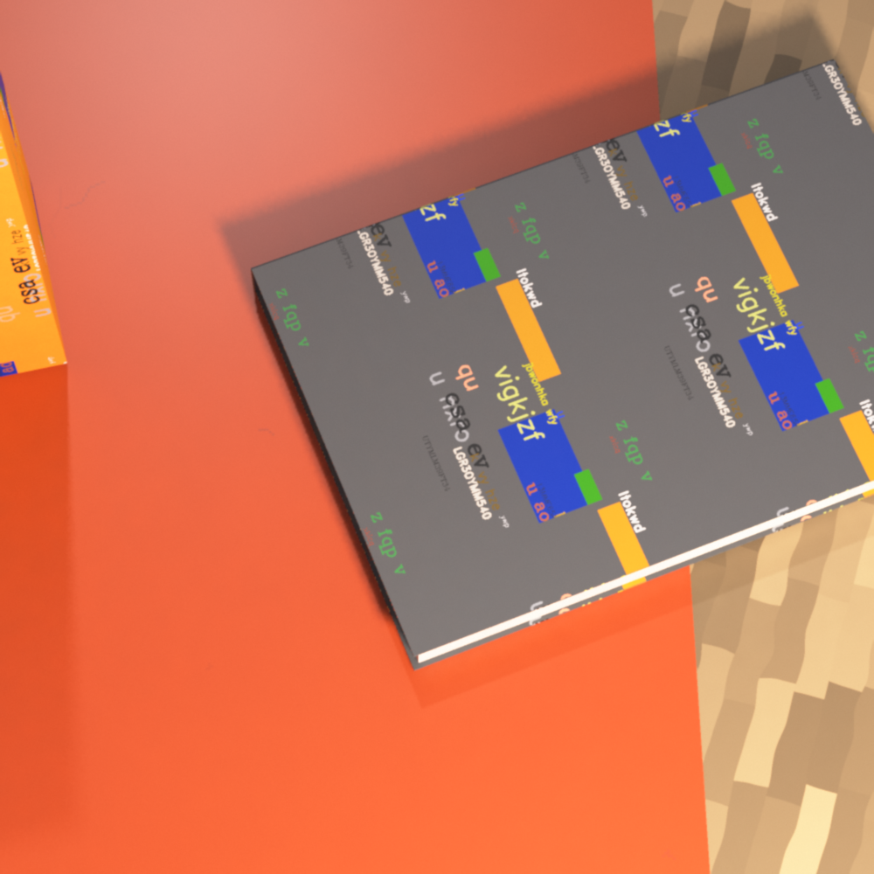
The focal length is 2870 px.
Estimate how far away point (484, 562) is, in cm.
82.1
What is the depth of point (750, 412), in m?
0.839
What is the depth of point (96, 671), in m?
0.822
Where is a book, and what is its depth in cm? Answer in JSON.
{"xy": [596, 361], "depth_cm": 84.5}
